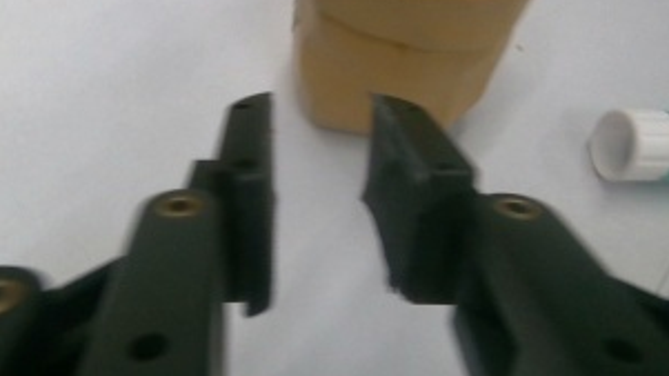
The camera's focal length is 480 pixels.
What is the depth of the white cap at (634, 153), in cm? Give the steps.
True span ≈ 2.4 cm
Edge pixels: (634, 110), (634, 179)
Span in pixels = 179 - 110 = 69 px
Distance from the camera = focal length · true span / span in pixels = 480 · 2.4 / 69 = 16.7 cm
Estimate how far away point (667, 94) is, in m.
0.188
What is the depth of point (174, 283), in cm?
6.4
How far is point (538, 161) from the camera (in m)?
0.178
